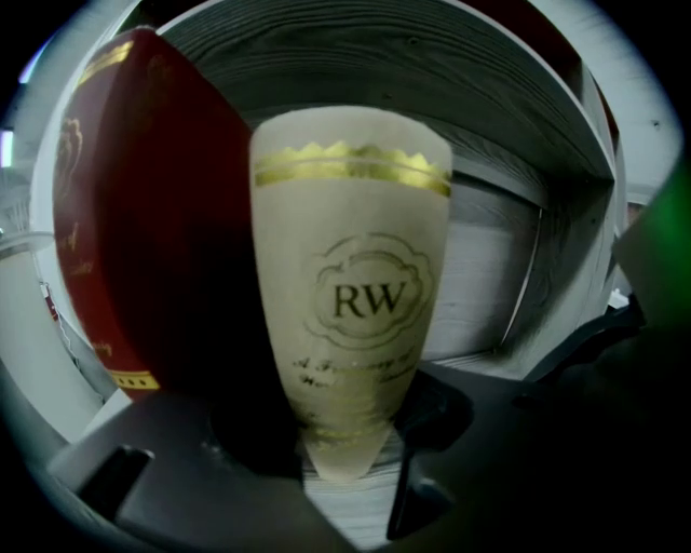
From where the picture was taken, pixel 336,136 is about 1.1 in away.
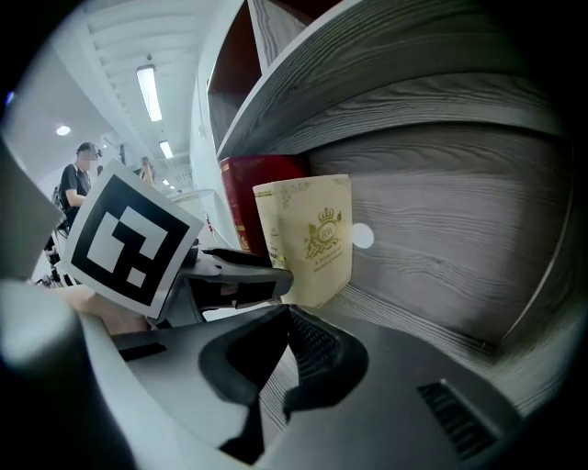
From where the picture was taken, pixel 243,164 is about 7.4 in away.
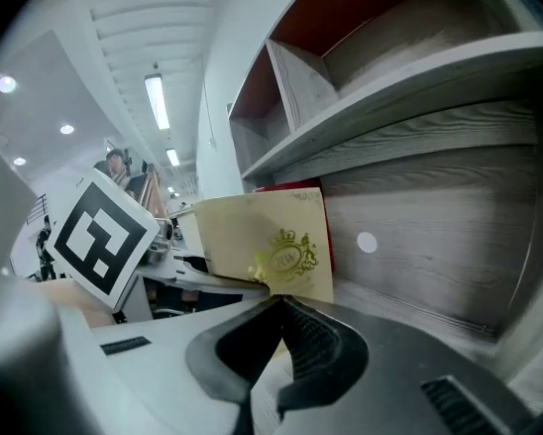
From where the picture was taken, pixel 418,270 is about 7.4 in away.
